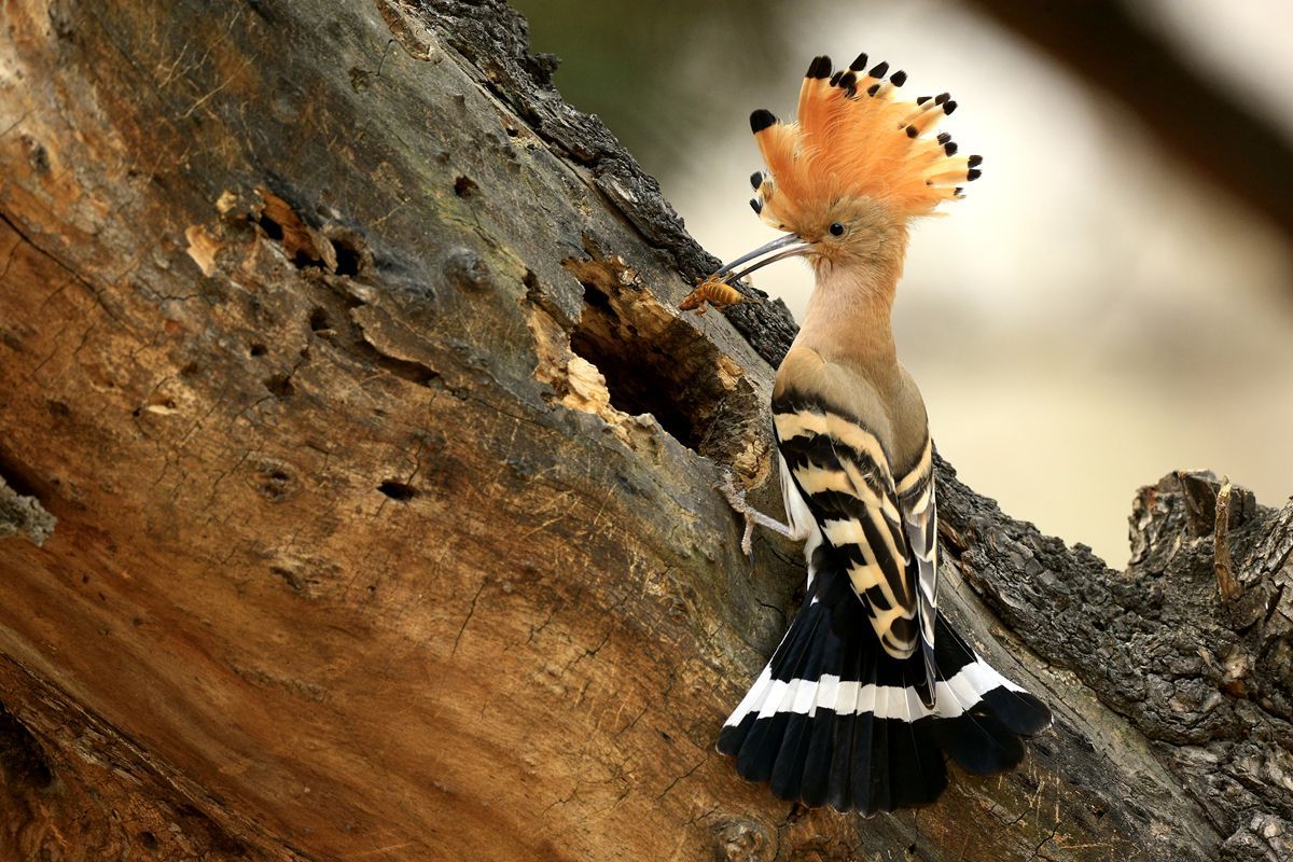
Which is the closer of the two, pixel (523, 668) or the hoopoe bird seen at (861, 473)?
pixel (523, 668)

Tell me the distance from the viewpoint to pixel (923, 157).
737 mm

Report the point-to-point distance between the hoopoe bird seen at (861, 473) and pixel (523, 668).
173 mm

